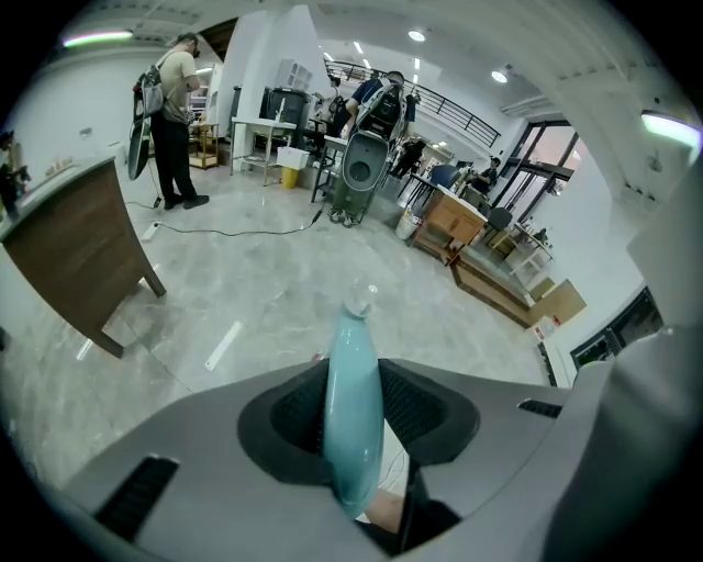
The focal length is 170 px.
relative depth the spot at pixel 364,211 wrt the spot at pixel 235,201 = 0.47 m
spatial distance the spot at pixel 364,211 to the spot at pixel 330,283 = 1.14 m
the spot at pixel 454,210 depth (from camera) = 1.49 m
the spot at pixel 330,283 range from camera = 1.11 m
the spot at pixel 478,218 depth value = 1.48 m
depth at the spot at pixel 286,258 = 1.12 m
